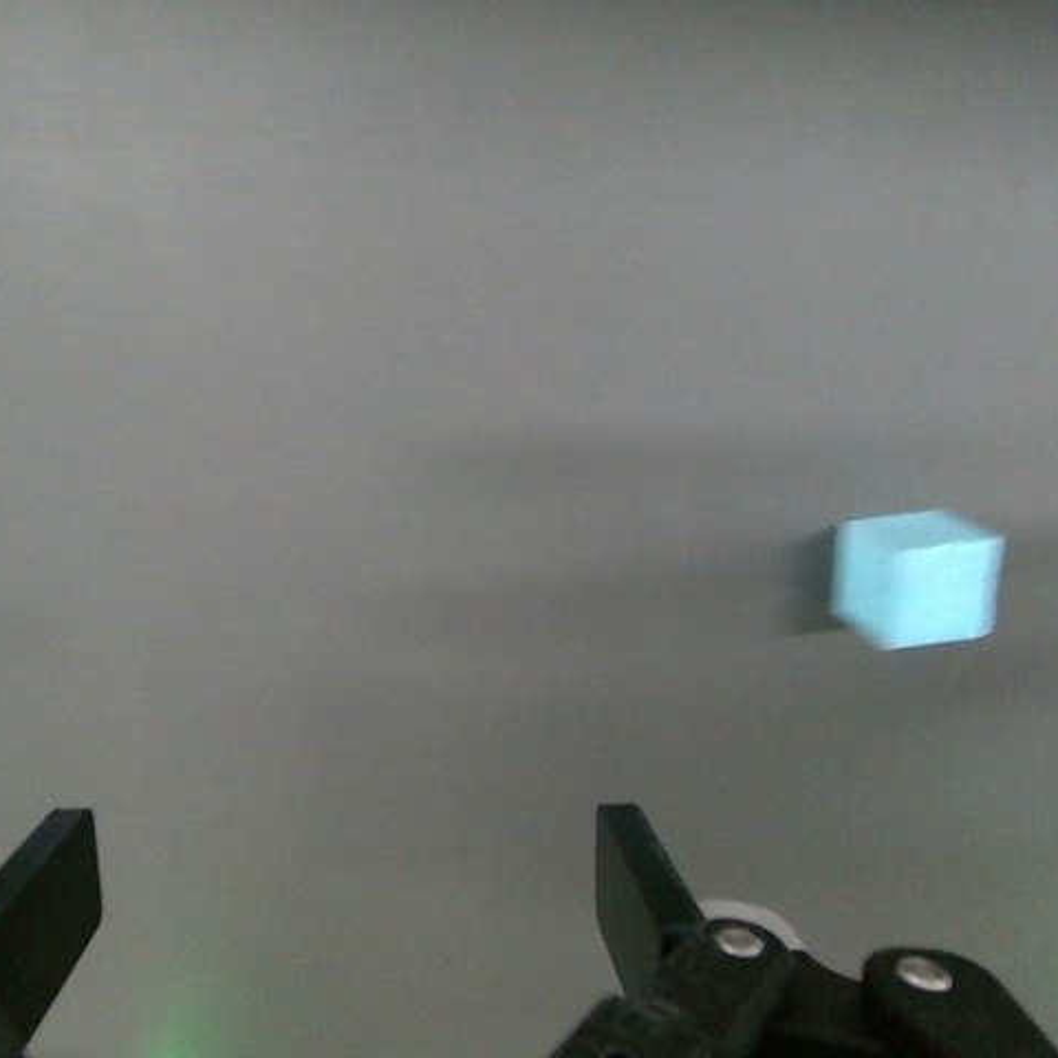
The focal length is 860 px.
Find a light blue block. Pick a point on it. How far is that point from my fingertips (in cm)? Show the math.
Where the fingertips would meet: pixel (350, 861), depth ≈ 16.4 cm
Light blue block: pixel (913, 574), depth ≈ 48.4 cm
Ahead = object depth − fingertip depth = 48.4 − 16.4 = 32.0 cm
Right of the fingertips ≈ 30.2 cm
Down from the fingertips ≈ -4.2 cm
Total distance = √(ahead² + right² + down²) = √(32.0² + 30.2² + (-4.2)²) = 44.2 cm
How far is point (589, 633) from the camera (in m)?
0.541
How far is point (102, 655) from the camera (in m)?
0.531
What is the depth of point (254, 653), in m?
0.535
